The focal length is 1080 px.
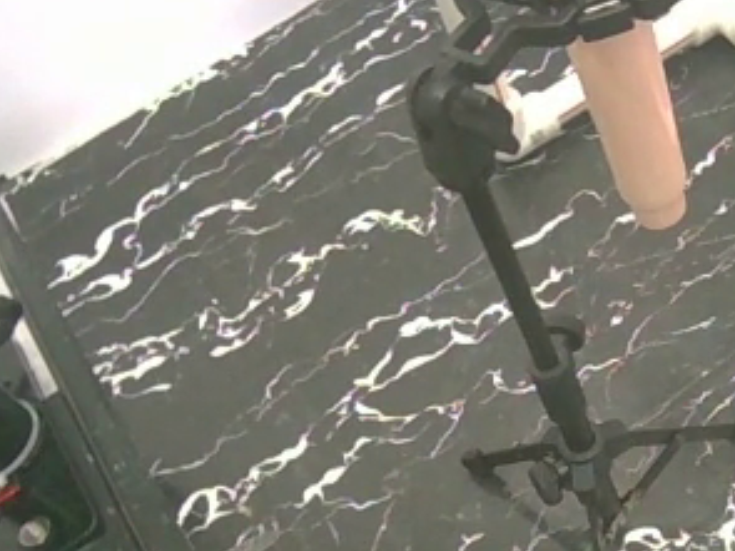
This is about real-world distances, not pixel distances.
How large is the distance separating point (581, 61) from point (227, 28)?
0.616 m

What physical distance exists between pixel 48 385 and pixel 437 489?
29.8 centimetres

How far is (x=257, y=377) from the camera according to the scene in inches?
28.62

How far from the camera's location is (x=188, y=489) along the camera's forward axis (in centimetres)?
69.0

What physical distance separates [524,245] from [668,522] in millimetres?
227

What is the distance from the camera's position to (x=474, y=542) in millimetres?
593

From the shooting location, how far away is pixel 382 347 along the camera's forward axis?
27.69 inches

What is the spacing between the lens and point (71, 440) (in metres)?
0.745

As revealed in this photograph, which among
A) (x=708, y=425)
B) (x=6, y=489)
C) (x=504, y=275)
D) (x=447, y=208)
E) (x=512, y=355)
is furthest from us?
(x=447, y=208)

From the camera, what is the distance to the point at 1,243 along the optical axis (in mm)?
901

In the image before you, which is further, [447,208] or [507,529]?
[447,208]

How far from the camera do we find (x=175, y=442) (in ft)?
2.356

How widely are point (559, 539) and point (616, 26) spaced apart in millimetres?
320

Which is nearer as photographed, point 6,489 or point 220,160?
point 6,489

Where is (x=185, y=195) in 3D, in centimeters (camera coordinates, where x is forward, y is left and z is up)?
(86.4, 12.8, 5.6)

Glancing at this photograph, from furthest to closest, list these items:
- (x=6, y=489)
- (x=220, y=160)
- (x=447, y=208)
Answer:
(x=220, y=160), (x=447, y=208), (x=6, y=489)

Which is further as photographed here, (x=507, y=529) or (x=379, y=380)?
(x=379, y=380)

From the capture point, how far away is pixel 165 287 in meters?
0.808

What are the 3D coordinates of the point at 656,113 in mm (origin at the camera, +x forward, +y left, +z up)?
(423, -113, 65)

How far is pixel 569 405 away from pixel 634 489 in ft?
0.407

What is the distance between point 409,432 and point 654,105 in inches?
11.74

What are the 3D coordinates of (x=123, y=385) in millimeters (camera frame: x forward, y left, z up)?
(765, 156, -75)

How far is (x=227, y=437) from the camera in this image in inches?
27.74
